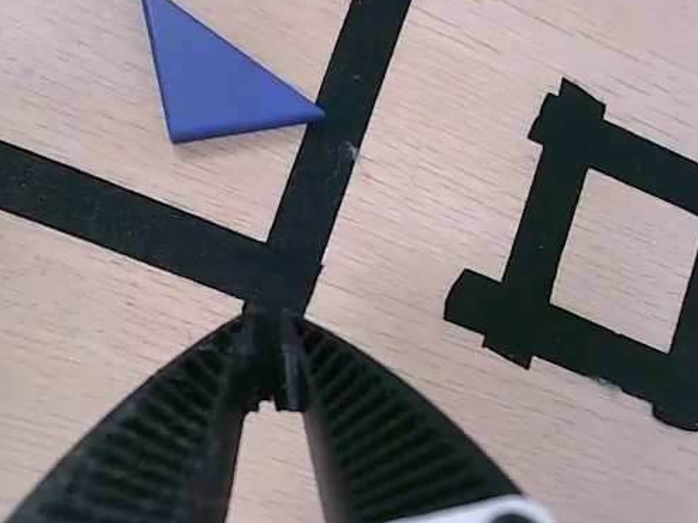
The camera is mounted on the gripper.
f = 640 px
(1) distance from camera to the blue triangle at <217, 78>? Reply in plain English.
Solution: It's about 187 millimetres away.
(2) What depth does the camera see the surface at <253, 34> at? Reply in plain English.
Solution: The depth is 199 millimetres.
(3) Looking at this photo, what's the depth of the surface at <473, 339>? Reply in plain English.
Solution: 212 millimetres.
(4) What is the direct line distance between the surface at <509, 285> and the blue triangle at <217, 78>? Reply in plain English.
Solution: Best guess: 115 millimetres.
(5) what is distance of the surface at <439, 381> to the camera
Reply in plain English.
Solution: It's 208 millimetres away.
